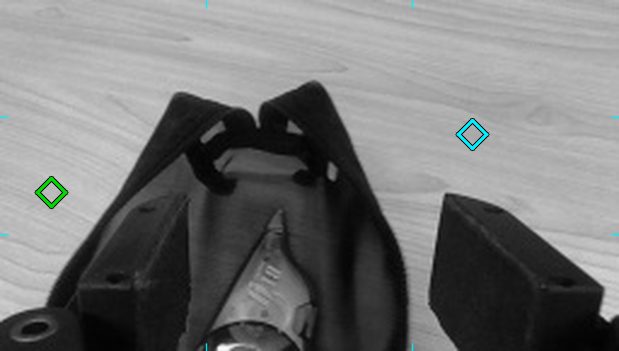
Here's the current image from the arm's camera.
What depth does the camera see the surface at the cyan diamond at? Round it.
Estimated at 0.28 m.
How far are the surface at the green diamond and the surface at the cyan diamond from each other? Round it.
Estimated: 0.22 m.
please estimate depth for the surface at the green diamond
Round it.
Estimated at 0.26 m.
